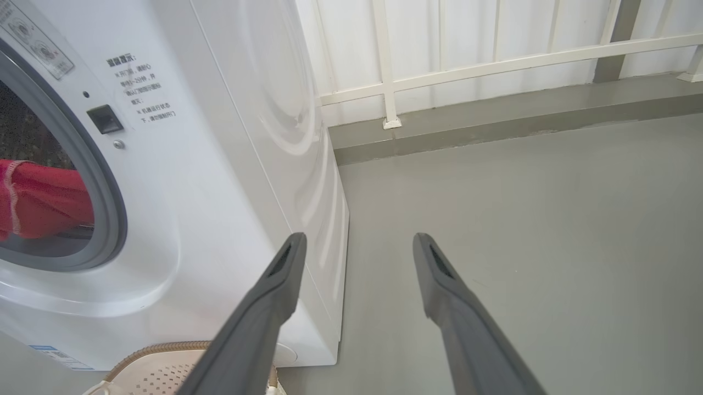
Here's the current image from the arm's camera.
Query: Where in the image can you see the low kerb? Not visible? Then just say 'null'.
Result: 494,120
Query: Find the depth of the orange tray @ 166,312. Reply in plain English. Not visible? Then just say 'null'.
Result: null
